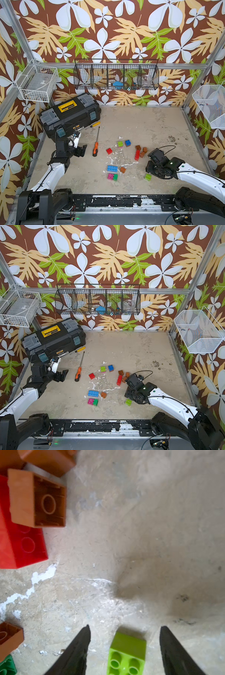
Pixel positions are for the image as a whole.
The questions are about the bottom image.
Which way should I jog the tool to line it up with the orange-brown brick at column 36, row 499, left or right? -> Left
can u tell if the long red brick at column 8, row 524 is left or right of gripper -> Left
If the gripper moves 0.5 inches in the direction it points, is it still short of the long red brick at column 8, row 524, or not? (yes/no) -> Yes
